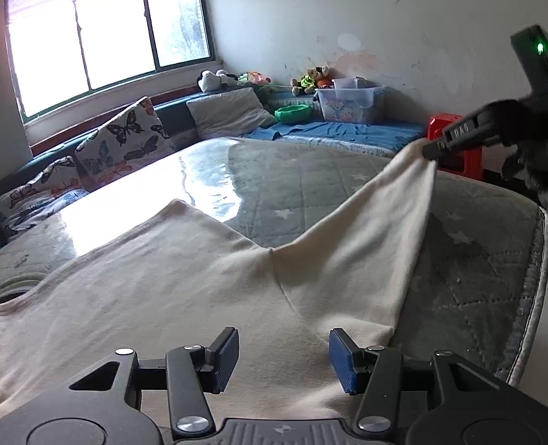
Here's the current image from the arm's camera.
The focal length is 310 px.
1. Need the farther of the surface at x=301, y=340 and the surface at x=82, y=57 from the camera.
The surface at x=82, y=57.
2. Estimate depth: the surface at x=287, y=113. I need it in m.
2.10 meters.
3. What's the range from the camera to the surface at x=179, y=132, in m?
2.12 meters.
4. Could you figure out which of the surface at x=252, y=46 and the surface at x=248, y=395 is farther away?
The surface at x=252, y=46.
